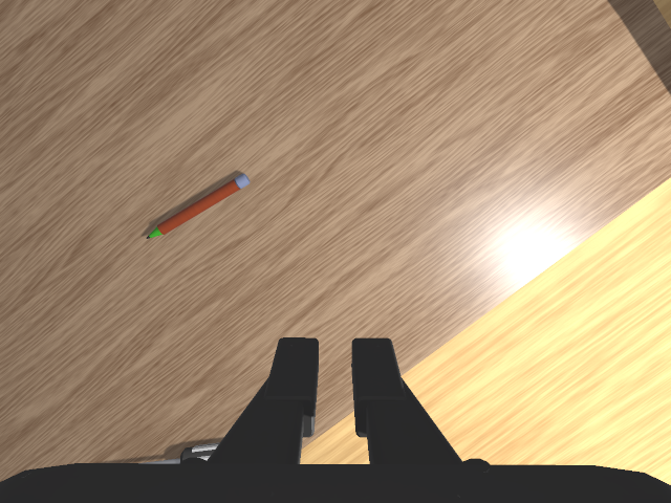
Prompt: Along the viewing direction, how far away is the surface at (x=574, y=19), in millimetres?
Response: 363 millimetres

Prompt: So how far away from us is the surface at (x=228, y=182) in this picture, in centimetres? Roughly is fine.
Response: 38 centimetres

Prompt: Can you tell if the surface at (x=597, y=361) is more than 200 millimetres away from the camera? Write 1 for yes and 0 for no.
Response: 1

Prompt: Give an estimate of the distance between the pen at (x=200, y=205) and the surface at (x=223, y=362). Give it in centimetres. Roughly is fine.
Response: 12 centimetres

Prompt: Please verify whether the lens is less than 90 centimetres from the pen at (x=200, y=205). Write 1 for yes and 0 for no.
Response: 1

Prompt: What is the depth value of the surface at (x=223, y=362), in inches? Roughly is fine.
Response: 16 inches

